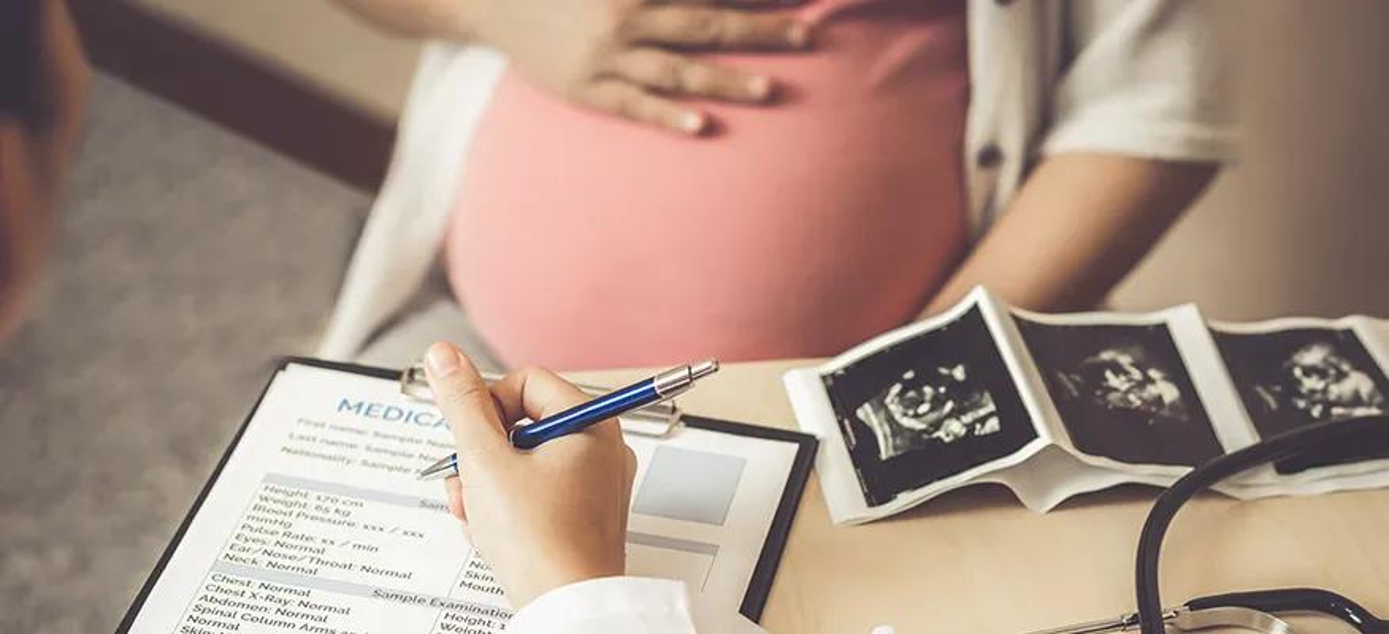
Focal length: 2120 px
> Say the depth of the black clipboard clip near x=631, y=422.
92.3cm.
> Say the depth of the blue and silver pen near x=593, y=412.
83.8cm.
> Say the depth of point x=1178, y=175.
112.6cm.
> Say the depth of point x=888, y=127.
111.8cm.
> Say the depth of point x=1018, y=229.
112.4cm.
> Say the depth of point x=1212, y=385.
93.8cm.
